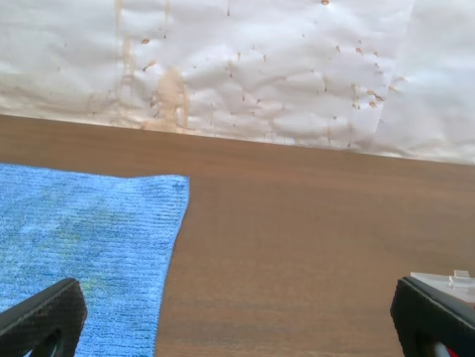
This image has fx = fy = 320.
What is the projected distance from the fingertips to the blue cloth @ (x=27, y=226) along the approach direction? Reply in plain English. Ignoring sideways offset, the blue cloth is ahead of the fingertips along the gripper's pointing direction by 20.2cm.
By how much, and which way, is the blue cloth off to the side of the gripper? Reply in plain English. To be in line with the blue cloth, the fingertips should slide 23.5cm left.
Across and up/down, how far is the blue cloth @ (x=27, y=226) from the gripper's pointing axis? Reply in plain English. The alignment correction needed for the blue cloth @ (x=27, y=226) in the gripper's own frame is 23.5cm left and 12.7cm down.
